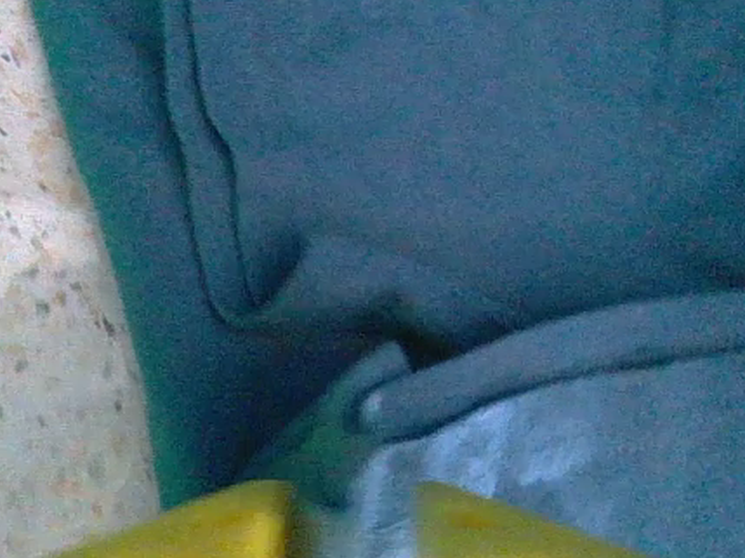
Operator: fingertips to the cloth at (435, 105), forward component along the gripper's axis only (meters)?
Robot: About 0.106 meters
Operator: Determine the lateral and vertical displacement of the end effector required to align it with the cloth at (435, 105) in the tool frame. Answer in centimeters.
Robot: Right 2.1 centimeters, up 3.1 centimeters
